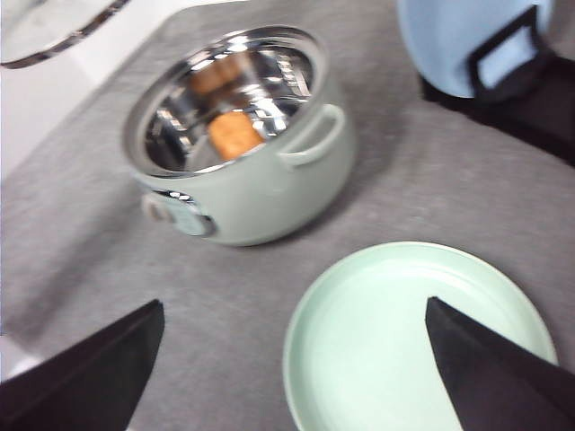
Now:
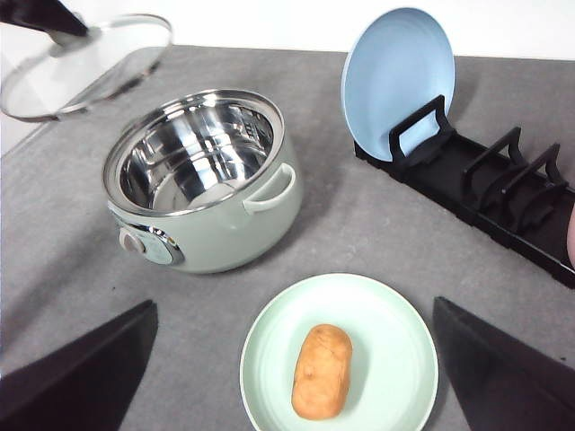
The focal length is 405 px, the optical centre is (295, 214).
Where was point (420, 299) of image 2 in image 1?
[522, 271]
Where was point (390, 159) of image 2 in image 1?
[469, 95]
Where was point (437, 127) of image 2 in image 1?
[530, 51]
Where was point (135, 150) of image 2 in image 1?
[161, 110]
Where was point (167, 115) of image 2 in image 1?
[192, 66]
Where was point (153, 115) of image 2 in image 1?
[177, 67]
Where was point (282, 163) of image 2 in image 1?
[326, 104]
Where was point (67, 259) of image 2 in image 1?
[105, 234]
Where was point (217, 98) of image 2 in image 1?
[248, 40]
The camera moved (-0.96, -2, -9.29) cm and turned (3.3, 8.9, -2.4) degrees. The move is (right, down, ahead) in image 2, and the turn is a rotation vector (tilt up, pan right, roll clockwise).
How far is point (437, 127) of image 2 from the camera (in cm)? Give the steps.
Match in image 1: (530, 51)
Lens distortion: small
With the camera's turn undone = (530, 51) rotated by (-3.3, -8.9, 2.4) degrees = (454, 96)
Shift in y = 96 - 127 = -31 px
Pixels from centre = 96 - 214 = -118 px
Depth = (focal length × move down - pixels from centre × move ahead) / shift = (405 × (-2) - (-118) × (-9.29)) / (-31) = (-810 - 1096.22) / (-31) = -1906.22 / (-31) = 61.5 cm
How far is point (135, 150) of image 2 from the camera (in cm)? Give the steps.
Match in image 1: (161, 110)
Lens distortion: small
With the camera's turn undone = (161, 110) rotated by (-3.3, -8.9, 2.4) degrees = (94, 121)
Shift in x = 94 - 135 = -41 px
Pixels from centre = 94 - 295 = -201 px
Depth = (focal length × move right - pixels from centre × move ahead) / shift = (405 × (-0.96) - (-201) × (-9.29)) / (-41) = (-388.8 - 1867.29) / (-41) = -2256.09 / (-41) = 55.0 cm
